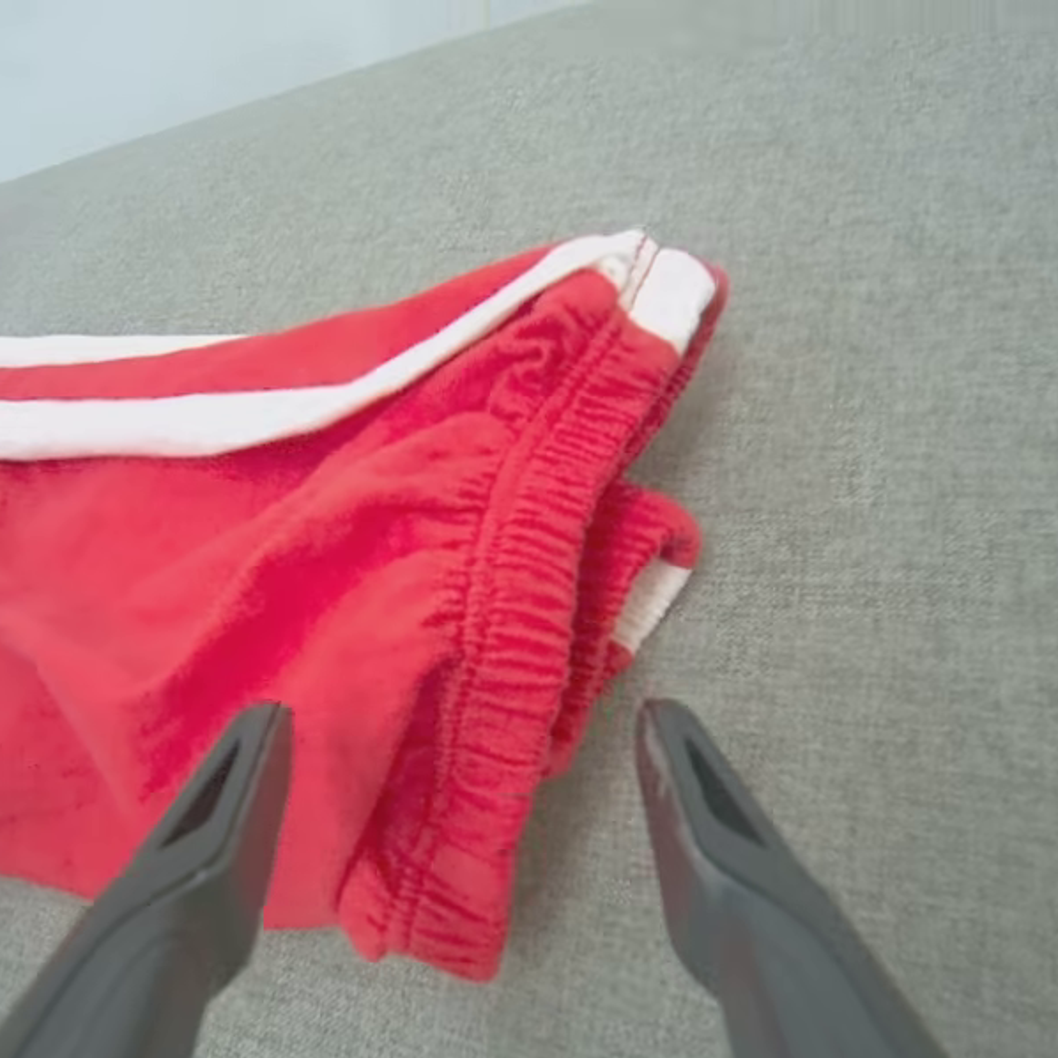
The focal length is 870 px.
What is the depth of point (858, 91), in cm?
21.3
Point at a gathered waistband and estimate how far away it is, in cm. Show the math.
Position in the image: (490, 621)
Opposite edges: (432, 964), (687, 256)
Span in pixels = √((687 − 432)² + (964 − 256)²) = 753 px
Physical span ≈ 12.3 cm
Depth = focal length × physical span / span in pixels = 870 × 12.3 / 753 = 14.2 cm
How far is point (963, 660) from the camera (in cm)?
13.5
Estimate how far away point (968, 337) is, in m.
0.16
